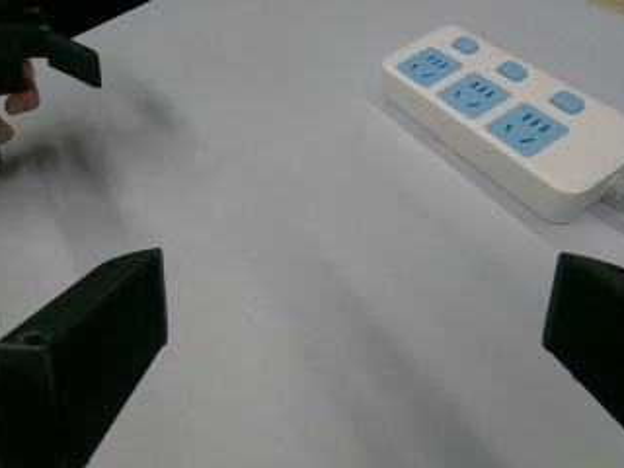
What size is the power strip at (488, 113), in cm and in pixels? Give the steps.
Actual span ≈ 16.6 cm
Edge pixels: (387, 57), (611, 181)
Span in the image = √((611 - 387)² + (181 - 57)²) = 256 px
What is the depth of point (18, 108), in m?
0.307
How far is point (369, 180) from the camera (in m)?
0.283
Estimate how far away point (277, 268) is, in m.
0.258
